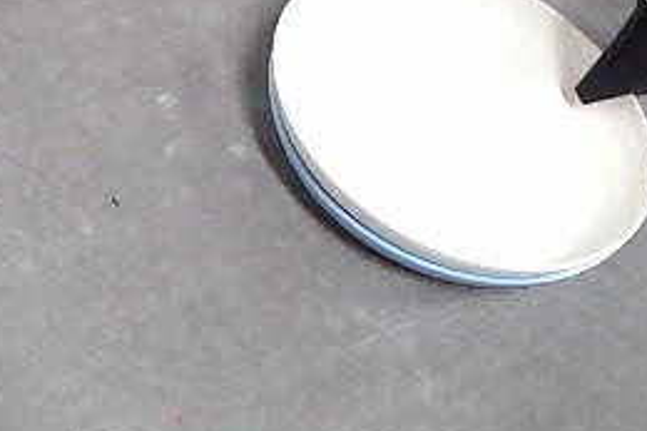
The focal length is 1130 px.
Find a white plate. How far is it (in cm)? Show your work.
Location: (434, 123)
Edges: (278, 35), (643, 218)
Size in pixels = √((643 - 278)² + (218 - 35)²) = 408 px
Actual size ≈ 19.9 cm
Distance = focal length · actual size / size in pixels = 1130 · 19.9 / 408 = 55.1 cm
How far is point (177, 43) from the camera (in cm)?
57.2
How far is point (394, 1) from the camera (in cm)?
60.0
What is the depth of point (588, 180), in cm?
57.4
